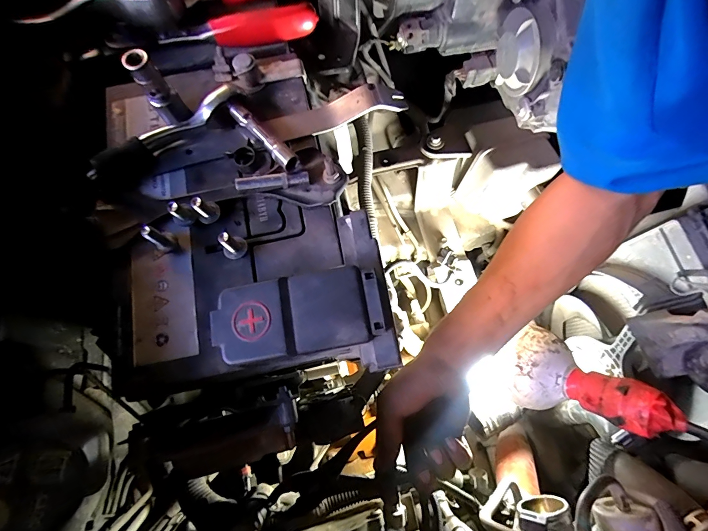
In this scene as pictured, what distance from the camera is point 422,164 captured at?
498mm

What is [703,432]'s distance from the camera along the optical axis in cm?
28.5

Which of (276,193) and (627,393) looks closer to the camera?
(276,193)

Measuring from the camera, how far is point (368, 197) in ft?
1.530

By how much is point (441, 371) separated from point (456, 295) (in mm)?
214

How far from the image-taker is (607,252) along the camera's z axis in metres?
0.313

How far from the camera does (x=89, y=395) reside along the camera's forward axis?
0.445 meters

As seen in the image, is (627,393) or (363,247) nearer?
(363,247)

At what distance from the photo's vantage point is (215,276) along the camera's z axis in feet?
0.799

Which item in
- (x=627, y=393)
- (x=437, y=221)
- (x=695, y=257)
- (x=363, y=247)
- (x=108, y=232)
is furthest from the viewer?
(x=437, y=221)

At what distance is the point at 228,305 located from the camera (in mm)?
197

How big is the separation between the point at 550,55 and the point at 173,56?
1.129 ft

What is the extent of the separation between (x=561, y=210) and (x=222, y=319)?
0.949ft

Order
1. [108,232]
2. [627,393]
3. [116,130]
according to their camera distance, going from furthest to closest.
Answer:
[627,393] > [116,130] > [108,232]

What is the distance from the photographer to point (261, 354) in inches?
7.43

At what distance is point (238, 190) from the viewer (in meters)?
0.247

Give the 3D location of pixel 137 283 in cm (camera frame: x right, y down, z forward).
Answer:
(-15.0, 1.2, 24.2)

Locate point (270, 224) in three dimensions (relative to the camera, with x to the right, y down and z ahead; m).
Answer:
(-0.061, -0.030, 0.254)

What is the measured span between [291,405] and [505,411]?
33.0cm

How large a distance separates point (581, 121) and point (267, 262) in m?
0.269

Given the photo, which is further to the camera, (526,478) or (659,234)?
(526,478)

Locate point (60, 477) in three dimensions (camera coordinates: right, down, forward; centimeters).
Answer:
(-15.1, 10.9, 17.9)

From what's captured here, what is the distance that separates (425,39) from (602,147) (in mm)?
230
